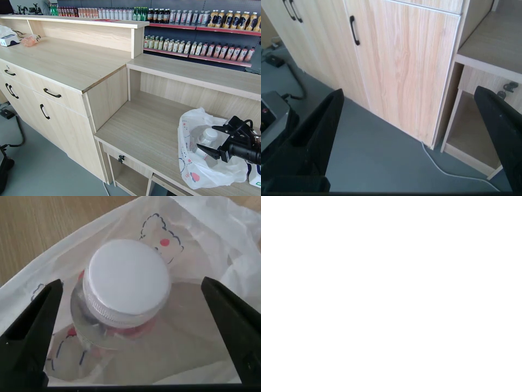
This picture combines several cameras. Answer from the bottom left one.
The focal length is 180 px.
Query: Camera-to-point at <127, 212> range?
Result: 0.175 m
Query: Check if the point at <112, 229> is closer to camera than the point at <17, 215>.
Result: yes
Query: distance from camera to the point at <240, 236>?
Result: 0.169 m
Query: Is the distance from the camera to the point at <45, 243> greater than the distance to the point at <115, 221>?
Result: yes
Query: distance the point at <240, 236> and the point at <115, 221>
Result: 0.117 m
